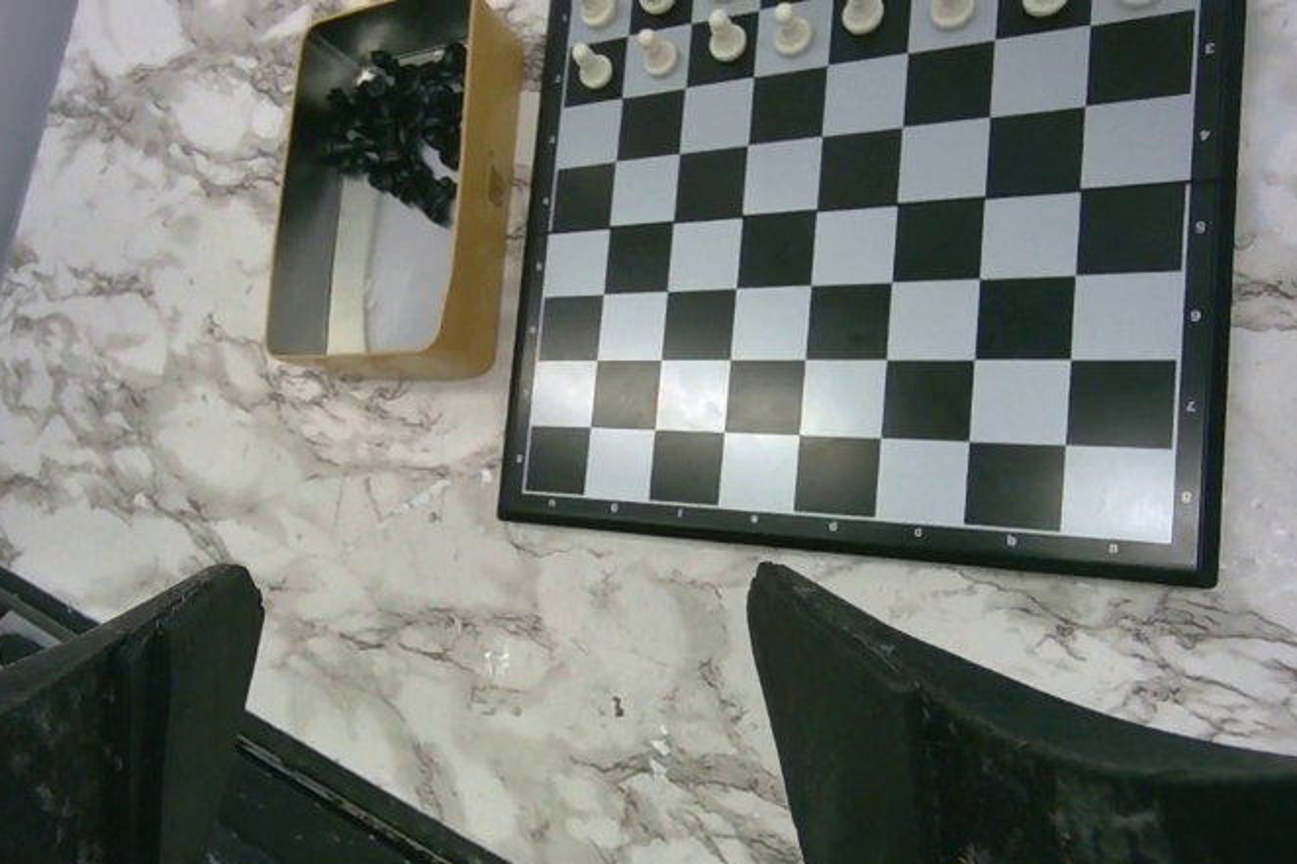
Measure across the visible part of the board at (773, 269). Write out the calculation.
True size ≈ 28.0 cm
Edges: (526, 257), (1228, 293)
Size in the image = sqrt((1228 - 526)^2 + (293 - 257)^2) = 703 px
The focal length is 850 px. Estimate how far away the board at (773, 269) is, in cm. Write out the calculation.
Distance = focal length * true size / size in the image = 850 * 28.0 / 703 = 33.9 cm
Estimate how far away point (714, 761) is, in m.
0.371
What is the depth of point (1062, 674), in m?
0.314
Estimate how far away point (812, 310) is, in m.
0.355
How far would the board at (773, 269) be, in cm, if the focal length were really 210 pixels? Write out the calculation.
Distance = focal length * true size / size in the image = 210 * 28.0 / 703 = 8.4 cm
